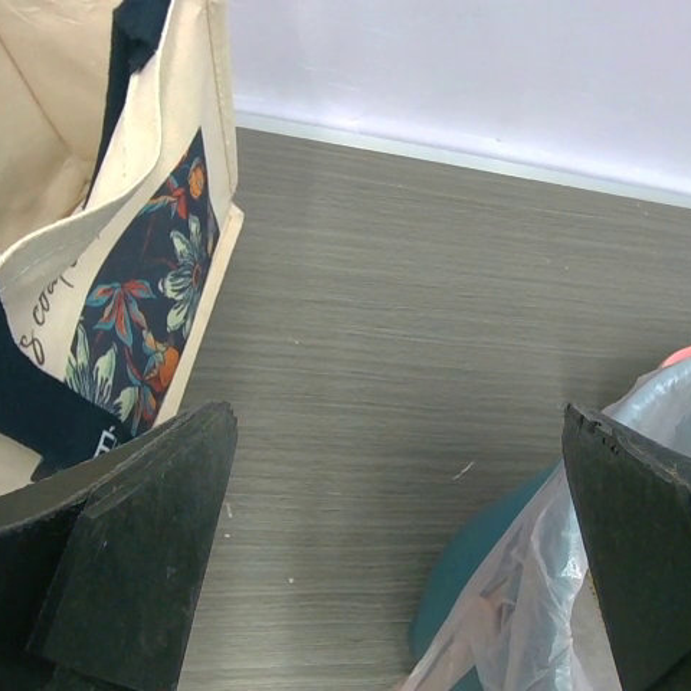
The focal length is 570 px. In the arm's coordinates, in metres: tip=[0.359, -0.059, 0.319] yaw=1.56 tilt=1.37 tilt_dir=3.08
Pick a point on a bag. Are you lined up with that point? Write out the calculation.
Bag: at (97, 222)
Going straight down, the gripper lands at: (303, 561)
Gap right in the image ≈ -0.108 m
Gap up in the image ≈ 0.096 m
Image right, in the arm's axes = (cos(yaw), sin(yaw)) = (cos(1.56), sin(1.56)) = (0.011, 1.000)
Image up, in the arm's axes = (-sin(yaw), cos(yaw)) = (-1.000, 0.011)
Move = gap right × image right + gap up × image up = -0.108 × (0.011, 1.000) + 0.096 × (-1.000, 0.011) = (-0.097, -0.107) m
New position = tip + move = (0.359, -0.059) + (-0.097, -0.107) = (0.262, -0.166) m
Length of the move = √((-0.097)² + (-0.107)²) = 0.144 m
Lined up (within 0.02 m)? 0.144 ≥ 0.02, so no
